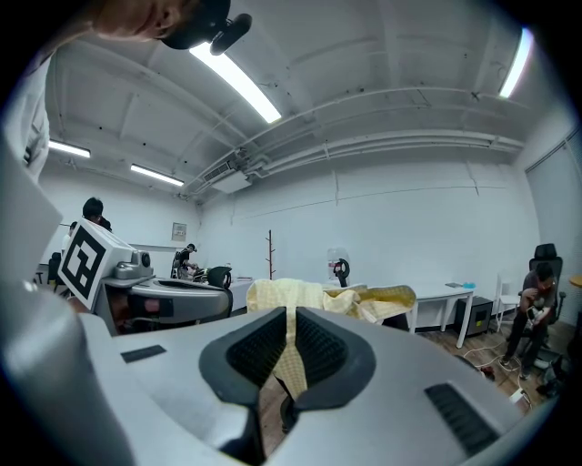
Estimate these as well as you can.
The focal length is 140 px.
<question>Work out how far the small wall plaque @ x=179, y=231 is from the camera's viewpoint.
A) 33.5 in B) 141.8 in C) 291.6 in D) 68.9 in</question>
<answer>B) 141.8 in</answer>
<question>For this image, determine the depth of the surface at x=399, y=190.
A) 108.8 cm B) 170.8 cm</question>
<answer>B) 170.8 cm</answer>
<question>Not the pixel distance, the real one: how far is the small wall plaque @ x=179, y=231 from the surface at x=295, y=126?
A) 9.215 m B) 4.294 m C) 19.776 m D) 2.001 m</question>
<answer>B) 4.294 m</answer>
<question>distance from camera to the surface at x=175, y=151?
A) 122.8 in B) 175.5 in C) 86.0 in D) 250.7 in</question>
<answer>C) 86.0 in</answer>
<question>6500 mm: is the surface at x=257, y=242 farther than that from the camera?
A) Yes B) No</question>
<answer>B) No</answer>
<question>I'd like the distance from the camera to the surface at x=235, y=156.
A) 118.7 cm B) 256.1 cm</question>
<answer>B) 256.1 cm</answer>
